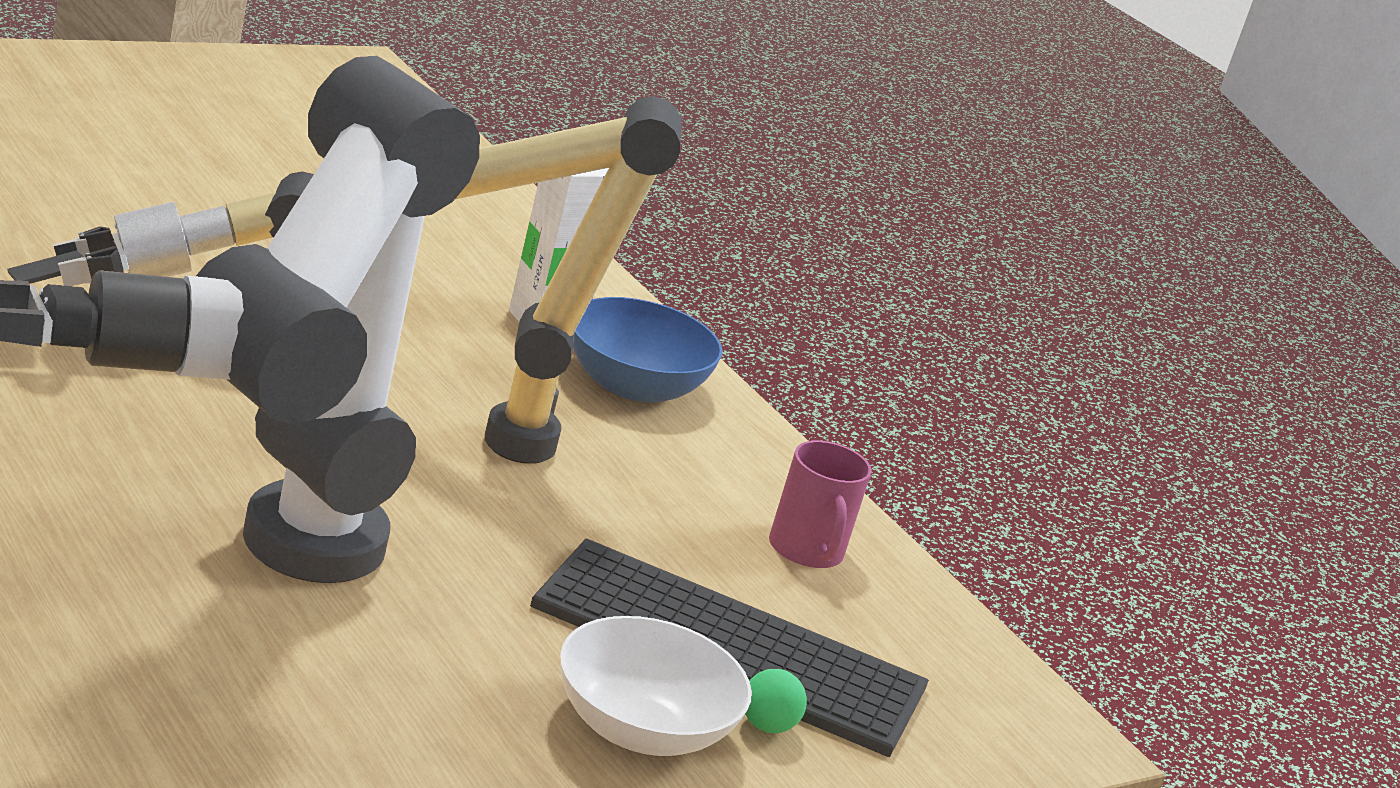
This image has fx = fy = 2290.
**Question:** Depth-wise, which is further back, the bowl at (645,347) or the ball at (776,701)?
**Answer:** the bowl

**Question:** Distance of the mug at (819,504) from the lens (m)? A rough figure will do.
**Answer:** about 2.3 metres

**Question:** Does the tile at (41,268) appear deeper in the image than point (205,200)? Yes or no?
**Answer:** no

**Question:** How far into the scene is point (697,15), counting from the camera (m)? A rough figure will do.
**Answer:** about 6.7 metres

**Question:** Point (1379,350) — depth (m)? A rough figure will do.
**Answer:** about 5.7 metres

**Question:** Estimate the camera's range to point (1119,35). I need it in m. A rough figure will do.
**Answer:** about 7.7 metres

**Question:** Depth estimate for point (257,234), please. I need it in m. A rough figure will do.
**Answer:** about 2.3 metres

